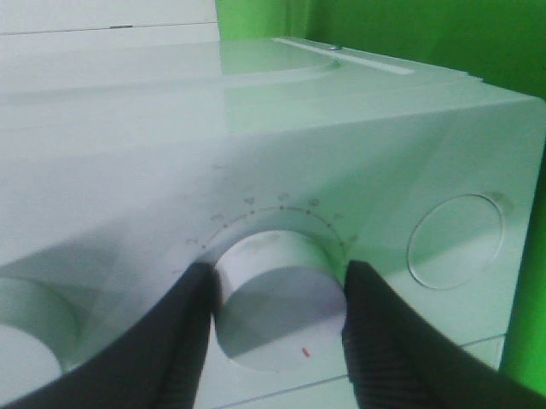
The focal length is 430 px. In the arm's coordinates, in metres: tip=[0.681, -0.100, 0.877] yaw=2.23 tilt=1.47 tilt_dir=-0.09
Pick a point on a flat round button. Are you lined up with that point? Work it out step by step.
Flat round button: pixel (456, 243)
Spot straight below the gripper: (274, 299)
Error right in the image ≈ -0.009 m, after correcting for the viewing angle (in raw pixels, the point is right of the landing spot)
Error up in the image ≈ -0.004 m
Image right, in the arm's axes = (cos(yaw), sin(yaw)) = (cos(2.23), sin(2.23)) = (-0.612, 0.790)
Image up, in the arm's axes = (-sin(yaw), cos(yaw)) = (-0.790, -0.612)
Move = error right × image right + error up × image up = -0.009 × (-0.612, 0.790) + (-0.004) × (-0.790, -0.612) = (0.009, -0.005) m
New position = tip + move = (0.681, -0.100) + (0.009, -0.005) = (0.690, -0.105) m
Distance to move = √(0.009² + (-0.005)²) = 0.010 m
Lined up (within 0.02 m)? 0.010 < 0.02, so yes
